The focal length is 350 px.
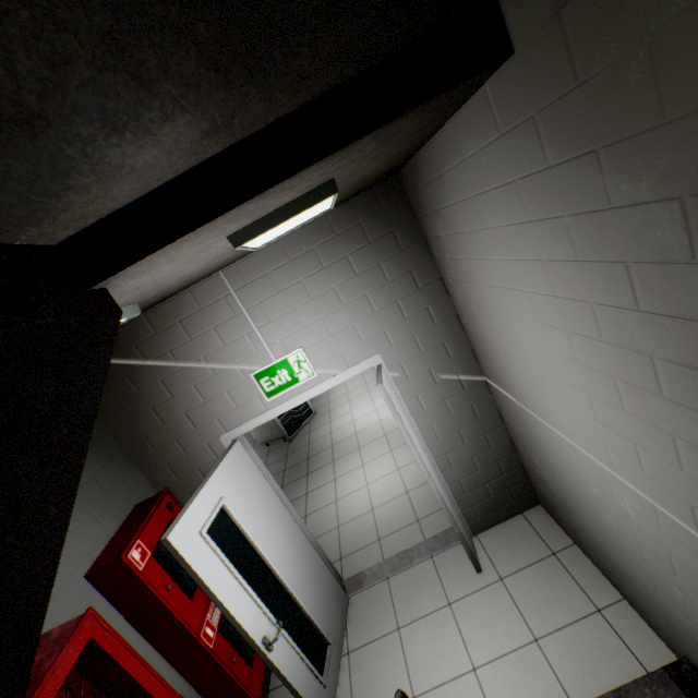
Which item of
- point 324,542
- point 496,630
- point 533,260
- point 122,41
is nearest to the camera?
point 122,41

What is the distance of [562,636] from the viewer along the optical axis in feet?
8.19

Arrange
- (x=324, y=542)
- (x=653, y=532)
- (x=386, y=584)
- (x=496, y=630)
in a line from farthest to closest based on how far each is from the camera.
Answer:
(x=324, y=542) > (x=386, y=584) > (x=496, y=630) > (x=653, y=532)

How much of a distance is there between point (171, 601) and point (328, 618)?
4.87 ft

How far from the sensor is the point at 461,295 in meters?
2.57

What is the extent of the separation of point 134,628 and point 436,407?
268 cm

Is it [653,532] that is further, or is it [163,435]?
[163,435]

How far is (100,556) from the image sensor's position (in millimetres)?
2281

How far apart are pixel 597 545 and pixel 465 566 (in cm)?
121

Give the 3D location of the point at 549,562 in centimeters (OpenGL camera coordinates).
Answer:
(170, -181, -296)

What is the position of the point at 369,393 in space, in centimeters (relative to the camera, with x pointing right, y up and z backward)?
(45, -98, -773)

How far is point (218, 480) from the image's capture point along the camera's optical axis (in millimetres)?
2611

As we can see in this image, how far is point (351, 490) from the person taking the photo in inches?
199

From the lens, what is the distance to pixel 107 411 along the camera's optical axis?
286 cm

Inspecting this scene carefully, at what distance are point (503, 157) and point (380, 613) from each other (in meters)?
3.76

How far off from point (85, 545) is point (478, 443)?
10.1ft

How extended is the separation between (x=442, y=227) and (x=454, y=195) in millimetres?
391

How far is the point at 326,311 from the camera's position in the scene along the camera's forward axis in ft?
9.20

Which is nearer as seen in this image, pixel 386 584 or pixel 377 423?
pixel 386 584

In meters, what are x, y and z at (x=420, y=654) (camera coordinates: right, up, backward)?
(0.58, -2.47, -2.81)

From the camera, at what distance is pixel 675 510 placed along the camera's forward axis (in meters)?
1.42

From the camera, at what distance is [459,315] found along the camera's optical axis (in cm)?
287

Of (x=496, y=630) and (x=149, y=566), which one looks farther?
(x=496, y=630)
